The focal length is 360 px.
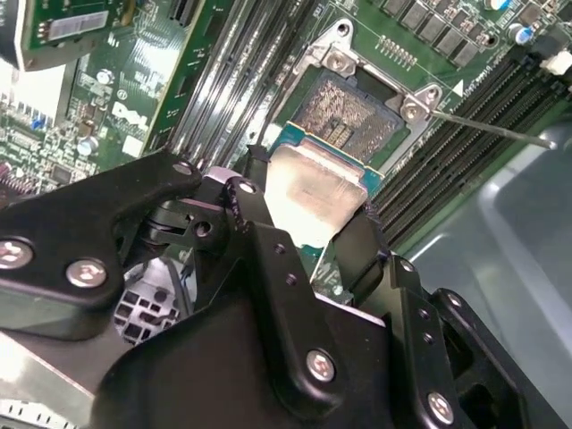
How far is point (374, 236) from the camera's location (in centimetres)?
13.2

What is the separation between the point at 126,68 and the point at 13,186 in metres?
0.12

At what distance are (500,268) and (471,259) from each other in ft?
0.06

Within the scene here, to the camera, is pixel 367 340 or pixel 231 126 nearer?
pixel 367 340

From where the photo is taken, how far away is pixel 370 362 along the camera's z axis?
0.08 m

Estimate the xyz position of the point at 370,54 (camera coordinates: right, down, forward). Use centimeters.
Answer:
(4.2, -7.6, 17.0)

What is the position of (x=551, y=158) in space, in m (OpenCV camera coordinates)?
(0.137, -0.028, 0.180)

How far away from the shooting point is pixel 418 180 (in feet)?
0.68

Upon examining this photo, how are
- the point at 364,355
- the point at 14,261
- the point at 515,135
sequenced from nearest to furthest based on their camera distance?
the point at 14,261
the point at 364,355
the point at 515,135

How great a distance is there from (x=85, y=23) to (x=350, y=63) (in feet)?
0.37

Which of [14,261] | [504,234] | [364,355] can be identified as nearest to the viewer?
[14,261]

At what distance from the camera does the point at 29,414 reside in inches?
9.92

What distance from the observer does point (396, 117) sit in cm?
18.2

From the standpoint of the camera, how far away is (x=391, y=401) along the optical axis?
0.231 ft

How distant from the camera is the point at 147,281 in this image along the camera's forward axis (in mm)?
298

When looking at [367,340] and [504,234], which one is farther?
[504,234]

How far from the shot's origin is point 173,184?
0.10 metres

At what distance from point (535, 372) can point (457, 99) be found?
12.9cm

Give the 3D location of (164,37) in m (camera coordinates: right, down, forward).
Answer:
(-0.058, -0.086, 0.172)

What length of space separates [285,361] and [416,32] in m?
0.16

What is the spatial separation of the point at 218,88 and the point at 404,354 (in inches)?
6.08

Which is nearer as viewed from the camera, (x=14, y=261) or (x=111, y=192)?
(x=14, y=261)

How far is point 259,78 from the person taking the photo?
0.588ft
